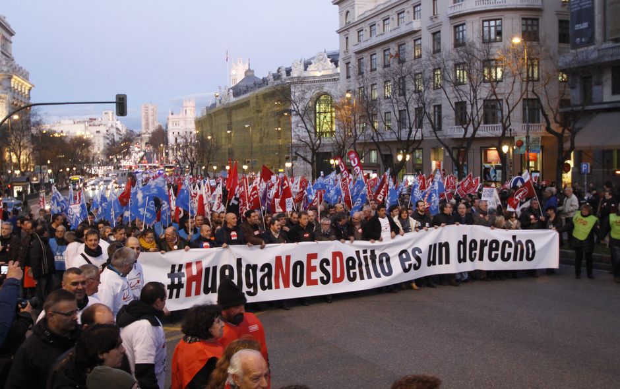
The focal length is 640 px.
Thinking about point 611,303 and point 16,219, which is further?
point 16,219

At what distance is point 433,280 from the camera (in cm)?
1322

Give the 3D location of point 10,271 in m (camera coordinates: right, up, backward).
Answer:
(-2.19, -0.56, -4.70)

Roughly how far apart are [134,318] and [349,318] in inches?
235

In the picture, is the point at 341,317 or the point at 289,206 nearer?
the point at 341,317

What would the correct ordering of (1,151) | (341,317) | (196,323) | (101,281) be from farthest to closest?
1. (1,151)
2. (341,317)
3. (101,281)
4. (196,323)

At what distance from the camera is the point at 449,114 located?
164 feet

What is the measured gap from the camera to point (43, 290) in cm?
1103

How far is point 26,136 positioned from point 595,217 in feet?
223

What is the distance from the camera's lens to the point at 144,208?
15.5 m

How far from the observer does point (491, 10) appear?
4712 cm

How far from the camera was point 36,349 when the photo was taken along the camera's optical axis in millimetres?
4141

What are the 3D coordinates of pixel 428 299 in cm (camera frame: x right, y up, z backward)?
(216, -192, -1177)

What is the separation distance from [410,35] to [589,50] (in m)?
18.7

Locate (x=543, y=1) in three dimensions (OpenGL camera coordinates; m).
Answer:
(17.00, 14.07, -47.00)

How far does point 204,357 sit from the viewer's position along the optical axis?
4.43 m

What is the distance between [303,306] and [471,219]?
15.8ft

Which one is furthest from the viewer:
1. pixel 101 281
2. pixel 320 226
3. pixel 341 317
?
pixel 320 226

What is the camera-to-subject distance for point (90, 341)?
369cm

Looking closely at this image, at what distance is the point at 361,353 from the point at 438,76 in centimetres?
4220

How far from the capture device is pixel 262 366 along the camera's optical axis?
3467mm

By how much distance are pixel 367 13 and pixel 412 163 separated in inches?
633

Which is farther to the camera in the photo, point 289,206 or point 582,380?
point 289,206
